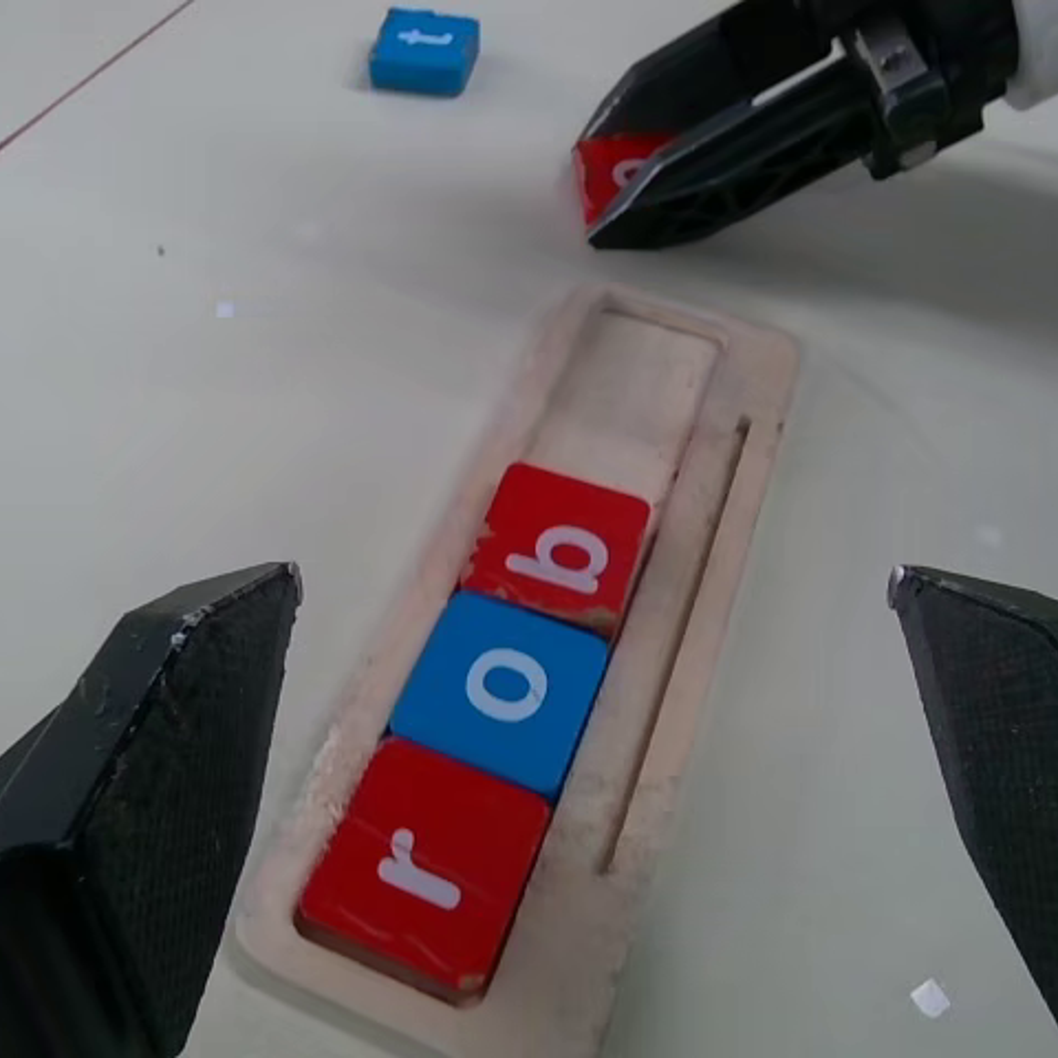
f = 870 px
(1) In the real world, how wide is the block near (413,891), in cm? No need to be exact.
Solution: about 3 cm
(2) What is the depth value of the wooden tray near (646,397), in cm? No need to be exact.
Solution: about 20 cm
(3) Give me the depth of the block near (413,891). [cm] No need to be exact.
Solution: about 14 cm
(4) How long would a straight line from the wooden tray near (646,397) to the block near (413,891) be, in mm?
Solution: about 121 mm
